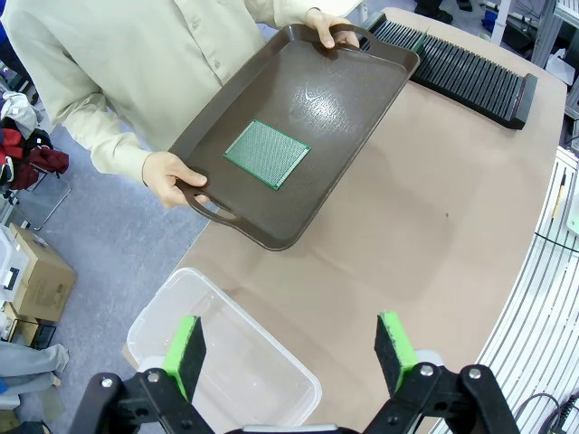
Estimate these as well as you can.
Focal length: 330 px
**Question:** So how far away from us is the dark handled tray @ [362, 99] in this picture, in mm? Reply in plain English.
**Answer:** It's about 482 mm away.

**Question:** Say the depth of the spot at [26, 163]. In mm, please. Reply in plain English.
**Answer:** Depth: 1645 mm.

**Question:** How far back from the lens is the spot at [366, 265], in mm? Reply in plain English.
**Answer:** It's 581 mm away.

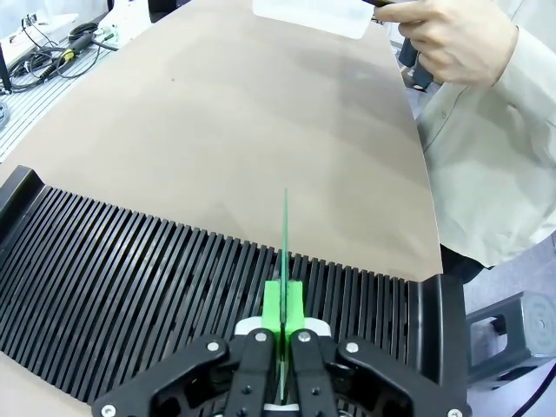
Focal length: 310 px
**Question:** So how far away from us is the spot at [20, 249] in this picture, in mm? Reply in plain English.
**Answer:** It's about 230 mm away.

**Question:** Say the depth of the spot at [510, 382]. In mm, please. Reply in plain English.
**Answer:** Depth: 1002 mm.

**Question:** How far back from the lens is the long black slotted rack @ [131, 287], in mm? Reply in plain English.
**Answer:** It's 236 mm away.

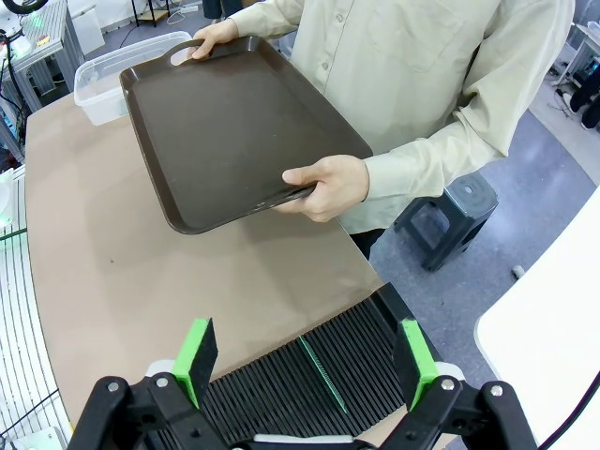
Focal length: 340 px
**Question:** So how far away from us is the black rack @ [309, 376] in this picture, in mm? Reply in plain English.
**Answer:** It's about 474 mm away.

**Question:** Say the depth of the spot at [379, 325]. In mm, please. Reply in plain English.
**Answer:** Depth: 518 mm.

**Question:** How far back from the lens is the spot at [313, 272], in mm? Reply in plain English.
**Answer:** It's 574 mm away.

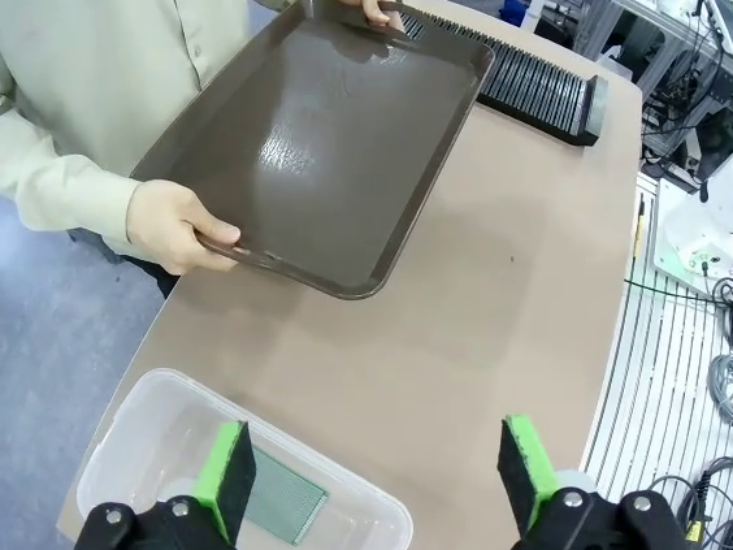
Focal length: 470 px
**Question:** So how far away from us is the spot at [680, 168] in this picture, in mm? Reply in plain English.
**Answer:** It's about 1900 mm away.

**Question:** Say the depth of the spot at [708, 485]. In mm, please. Reply in plain English.
**Answer:** Depth: 643 mm.

**Question:** How far back from the lens is the spot at [494, 507], in mm? Reply in plain English.
**Answer:** It's 518 mm away.

